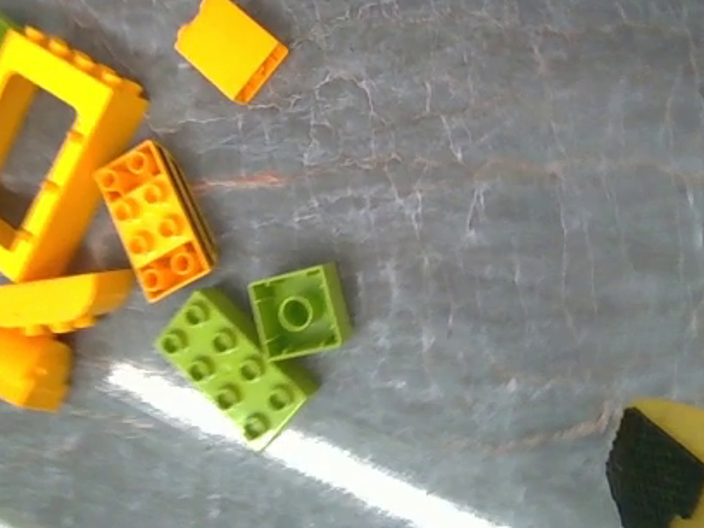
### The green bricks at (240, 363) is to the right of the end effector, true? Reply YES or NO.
NO.

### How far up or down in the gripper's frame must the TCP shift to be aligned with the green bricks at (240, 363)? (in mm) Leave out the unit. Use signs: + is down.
113

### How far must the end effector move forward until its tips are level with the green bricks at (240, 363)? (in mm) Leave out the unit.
141

